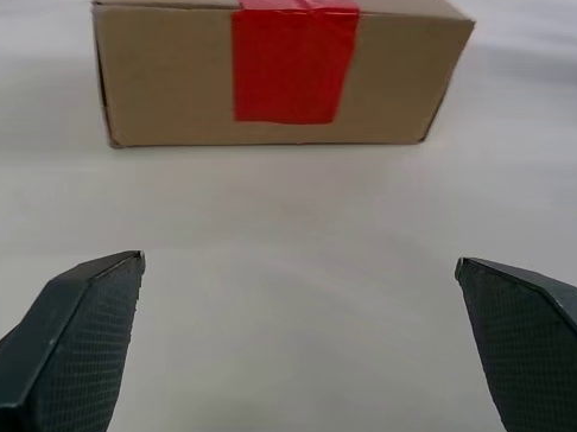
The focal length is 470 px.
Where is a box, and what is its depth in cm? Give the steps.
Position in the image: (280, 55)
Opposite edges: (96, 51), (461, 51)
Apparent size = 461 - 96 = 365 px
True size ≈ 15.3 cm
Distance = focal length × true size / apparent size = 470 × 15.3 / 365 = 19.7 cm
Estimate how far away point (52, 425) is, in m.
0.06
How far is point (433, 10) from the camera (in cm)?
19.7
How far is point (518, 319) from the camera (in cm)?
7.9
